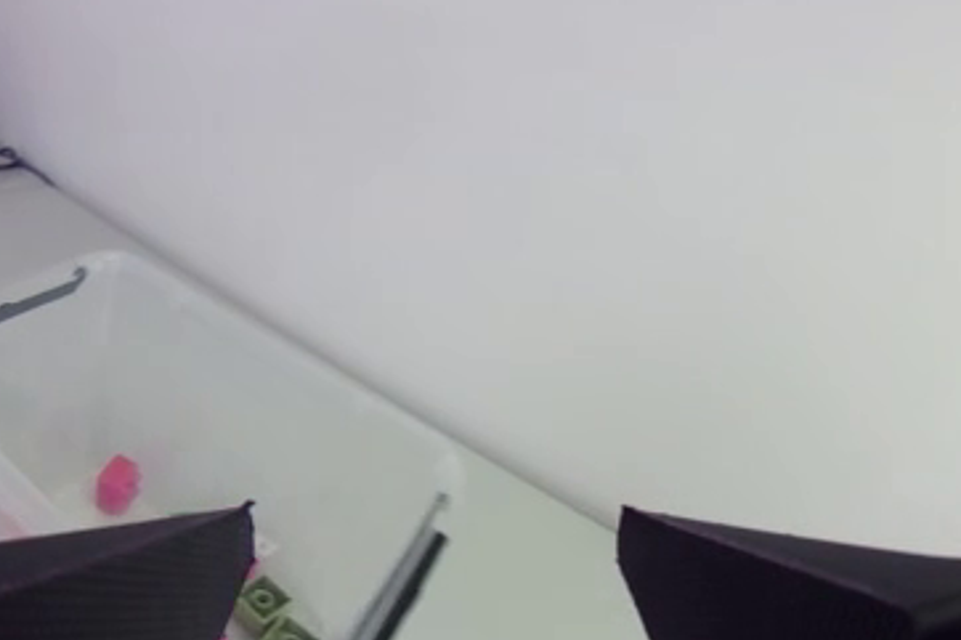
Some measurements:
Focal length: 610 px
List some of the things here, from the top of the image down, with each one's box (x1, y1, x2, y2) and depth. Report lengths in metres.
pink object: [96, 454, 141, 515]; 0.389 m
olive green block: [234, 576, 292, 635]; 0.368 m

